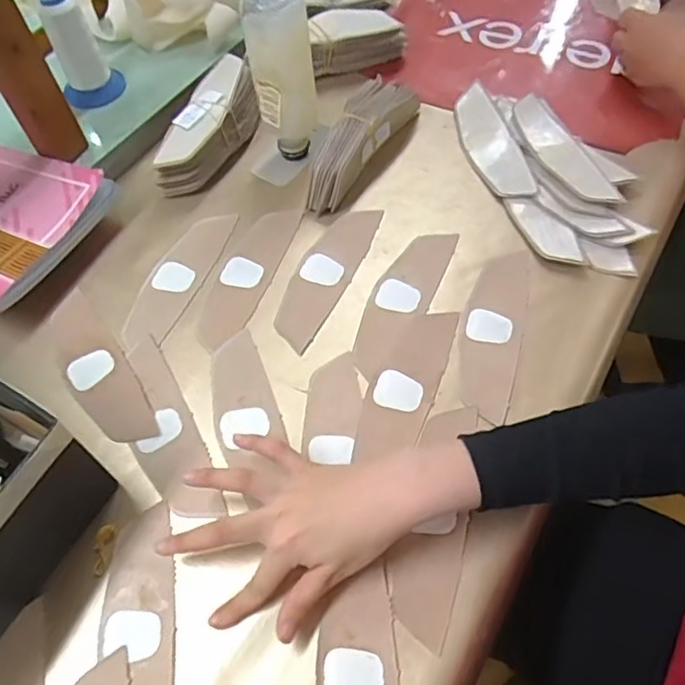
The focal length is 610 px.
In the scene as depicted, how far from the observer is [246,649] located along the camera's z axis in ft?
1.353

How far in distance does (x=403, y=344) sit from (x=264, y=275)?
0.494 ft

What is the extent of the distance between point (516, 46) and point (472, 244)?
1.041ft

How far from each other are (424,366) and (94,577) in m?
0.299

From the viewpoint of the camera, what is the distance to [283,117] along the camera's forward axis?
595mm

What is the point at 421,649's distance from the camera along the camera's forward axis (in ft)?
1.336

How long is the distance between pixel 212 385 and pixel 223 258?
138 mm

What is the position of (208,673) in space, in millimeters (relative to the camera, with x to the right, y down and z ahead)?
(-89, 221, 405)

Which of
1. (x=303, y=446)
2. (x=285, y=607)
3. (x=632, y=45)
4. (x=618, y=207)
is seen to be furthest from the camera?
(x=632, y=45)

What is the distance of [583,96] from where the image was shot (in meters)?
0.678

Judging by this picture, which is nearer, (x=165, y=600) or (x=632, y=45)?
(x=165, y=600)

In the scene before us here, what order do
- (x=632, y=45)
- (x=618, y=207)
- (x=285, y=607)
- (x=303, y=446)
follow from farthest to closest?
1. (x=632, y=45)
2. (x=618, y=207)
3. (x=303, y=446)
4. (x=285, y=607)

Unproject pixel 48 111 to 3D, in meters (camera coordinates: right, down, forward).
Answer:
(-0.280, -0.220, 0.577)

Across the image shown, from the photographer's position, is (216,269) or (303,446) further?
(216,269)

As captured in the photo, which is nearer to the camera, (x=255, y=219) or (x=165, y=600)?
(x=165, y=600)

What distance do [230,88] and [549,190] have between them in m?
0.340

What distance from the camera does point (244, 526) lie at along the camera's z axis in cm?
41.2

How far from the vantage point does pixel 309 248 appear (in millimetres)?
586

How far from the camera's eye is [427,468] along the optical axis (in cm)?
40.6

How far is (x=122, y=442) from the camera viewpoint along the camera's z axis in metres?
0.492

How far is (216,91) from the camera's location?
62.9cm

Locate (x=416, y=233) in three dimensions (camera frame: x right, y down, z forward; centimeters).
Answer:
(7.2, -10.6, 59.1)

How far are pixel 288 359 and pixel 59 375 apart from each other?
0.201 meters
